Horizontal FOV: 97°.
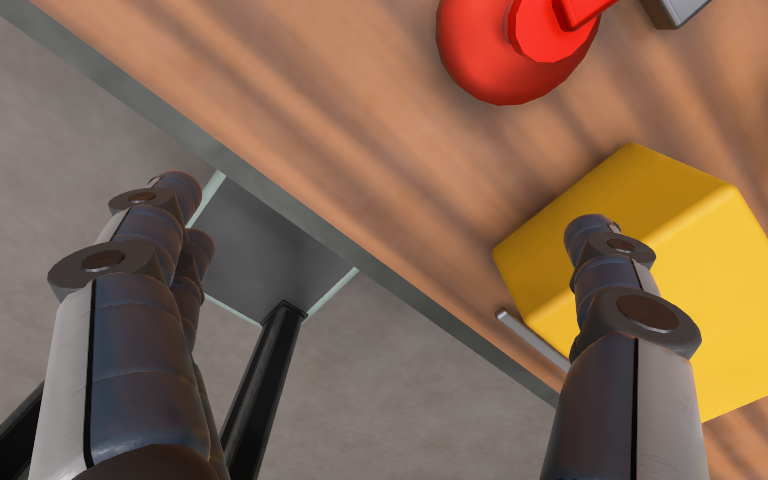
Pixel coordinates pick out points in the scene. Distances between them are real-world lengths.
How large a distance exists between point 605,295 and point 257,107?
23.3 centimetres

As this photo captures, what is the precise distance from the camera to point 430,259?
0.30 metres

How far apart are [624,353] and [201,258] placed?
0.12m

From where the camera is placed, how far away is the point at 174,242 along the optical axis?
0.291ft

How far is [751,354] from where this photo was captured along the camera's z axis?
232 mm

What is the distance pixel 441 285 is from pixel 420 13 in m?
0.21

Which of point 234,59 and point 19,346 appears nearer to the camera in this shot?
point 234,59

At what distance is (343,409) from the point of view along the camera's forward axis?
1.82 m

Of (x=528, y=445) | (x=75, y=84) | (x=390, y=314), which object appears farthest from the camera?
(x=528, y=445)

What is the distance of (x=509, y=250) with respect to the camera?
10.69 inches

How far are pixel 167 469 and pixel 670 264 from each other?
24.3 centimetres

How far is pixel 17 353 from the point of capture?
1.60 meters

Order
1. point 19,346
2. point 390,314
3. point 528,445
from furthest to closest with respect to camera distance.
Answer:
point 528,445 → point 19,346 → point 390,314

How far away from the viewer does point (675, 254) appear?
190 millimetres

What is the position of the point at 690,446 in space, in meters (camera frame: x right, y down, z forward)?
(0.047, 0.031, 0.052)

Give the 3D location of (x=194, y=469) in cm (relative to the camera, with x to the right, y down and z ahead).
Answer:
(-2.2, 2.7, 4.0)

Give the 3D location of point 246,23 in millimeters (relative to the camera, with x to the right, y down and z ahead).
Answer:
(-84, -133, 210)

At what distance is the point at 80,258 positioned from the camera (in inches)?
2.73

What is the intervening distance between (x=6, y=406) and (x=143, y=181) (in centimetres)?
172.3

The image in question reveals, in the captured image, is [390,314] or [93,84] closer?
[93,84]

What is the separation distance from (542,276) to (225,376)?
71.78 inches

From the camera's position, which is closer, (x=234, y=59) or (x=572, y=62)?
(x=572, y=62)

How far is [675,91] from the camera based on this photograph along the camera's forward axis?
0.756ft
